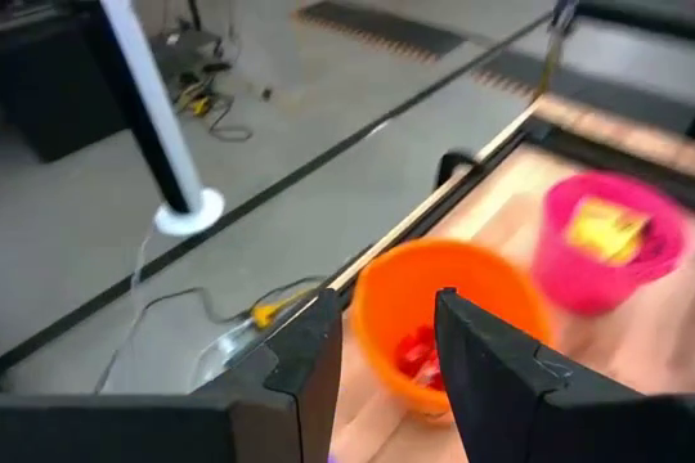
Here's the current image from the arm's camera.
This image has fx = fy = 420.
sensor-to-orange bucket seen at (429, 265) distance = 42.6 cm
hand lateral shift for the orange bucket seen at (429, 265) = 6.8 cm to the right
